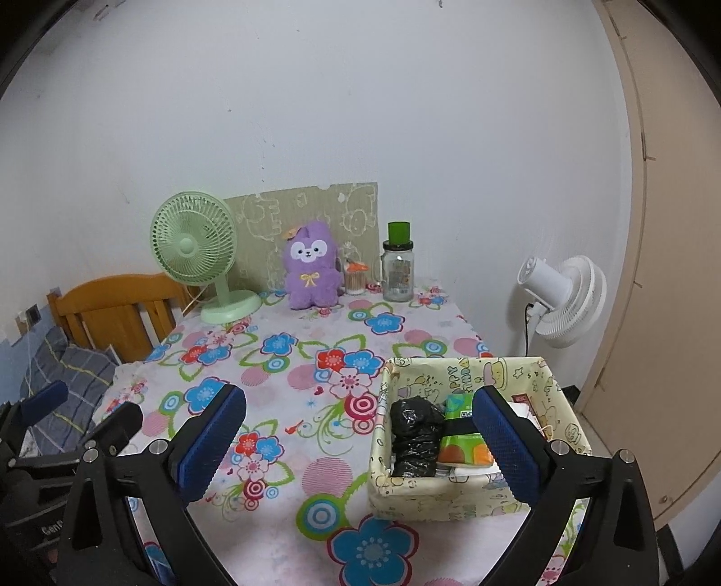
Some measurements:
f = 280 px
camera-nearest of the white fan at (x=563, y=302) and the box at (x=468, y=491): The box.
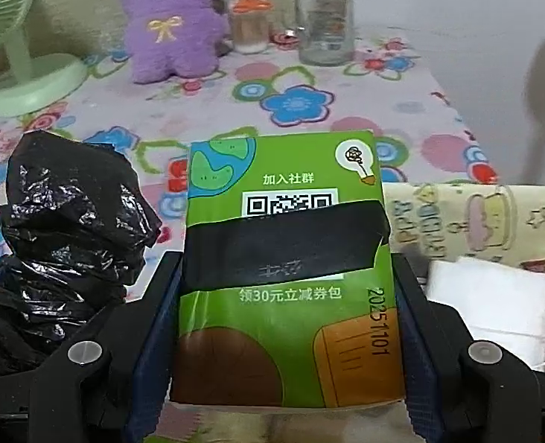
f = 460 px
camera-nearest of the purple plush toy at (x=168, y=10) and the black roll at (x=71, y=220): The black roll.
